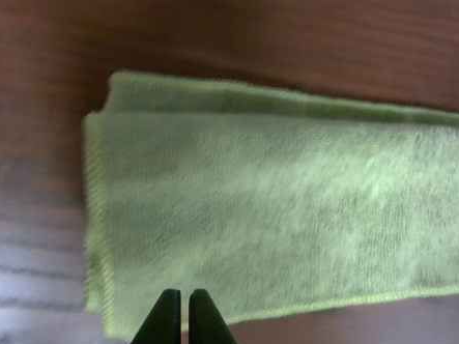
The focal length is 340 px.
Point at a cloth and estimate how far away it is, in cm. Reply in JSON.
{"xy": [296, 201], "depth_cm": 16.8}
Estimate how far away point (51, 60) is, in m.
0.133
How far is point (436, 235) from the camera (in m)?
0.203
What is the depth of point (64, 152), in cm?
14.1
